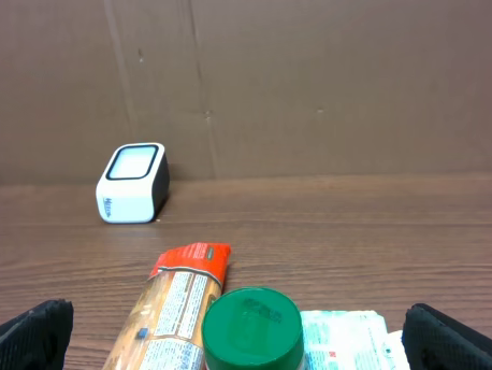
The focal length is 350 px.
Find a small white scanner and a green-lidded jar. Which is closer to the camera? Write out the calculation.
Small white scanner: pixel (132, 186), depth ≈ 50.9 cm
Green-lidded jar: pixel (252, 333), depth ≈ 21.4 cm
Depths: 21.4 < 50.9
Closer to the camera: green-lidded jar
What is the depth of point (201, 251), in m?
0.370
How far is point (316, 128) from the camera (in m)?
0.581
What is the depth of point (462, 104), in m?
0.527
